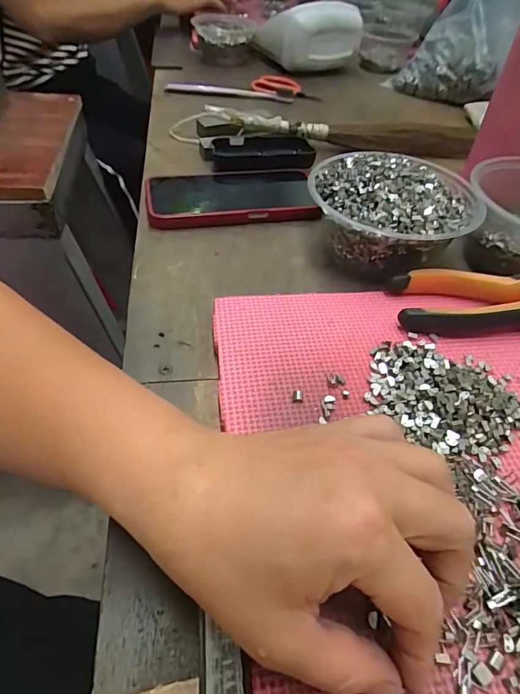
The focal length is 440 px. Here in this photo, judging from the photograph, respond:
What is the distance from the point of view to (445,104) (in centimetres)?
68.7

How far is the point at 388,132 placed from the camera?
53.2cm

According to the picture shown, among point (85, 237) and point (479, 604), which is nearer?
point (479, 604)

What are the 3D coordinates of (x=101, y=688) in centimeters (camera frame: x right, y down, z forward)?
(-6.4, 13.7, 17.8)

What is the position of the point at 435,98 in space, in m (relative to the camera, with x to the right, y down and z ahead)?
(0.274, -0.386, 0.686)

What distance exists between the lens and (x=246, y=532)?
0.147 m

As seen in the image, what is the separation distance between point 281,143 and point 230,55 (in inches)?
13.98

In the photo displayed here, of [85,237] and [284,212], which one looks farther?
[85,237]

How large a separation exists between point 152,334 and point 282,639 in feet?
0.699

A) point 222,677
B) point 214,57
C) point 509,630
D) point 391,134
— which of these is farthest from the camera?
point 214,57

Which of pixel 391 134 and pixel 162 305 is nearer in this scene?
pixel 162 305

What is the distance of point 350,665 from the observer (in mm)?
152

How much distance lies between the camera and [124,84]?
3.879 ft

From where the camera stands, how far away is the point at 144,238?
15.30 inches

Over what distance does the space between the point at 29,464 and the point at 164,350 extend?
113mm

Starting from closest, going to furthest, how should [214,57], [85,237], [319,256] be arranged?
[319,256]
[214,57]
[85,237]

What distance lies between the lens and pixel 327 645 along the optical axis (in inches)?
5.89

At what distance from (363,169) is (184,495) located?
0.299 metres

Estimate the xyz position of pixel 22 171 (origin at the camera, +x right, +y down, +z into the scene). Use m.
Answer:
(-0.283, -0.209, 0.524)

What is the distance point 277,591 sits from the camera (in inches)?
5.64

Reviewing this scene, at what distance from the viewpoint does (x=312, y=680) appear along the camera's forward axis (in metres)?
0.149

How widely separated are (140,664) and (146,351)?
177mm

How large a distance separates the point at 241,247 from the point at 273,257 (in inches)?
1.26
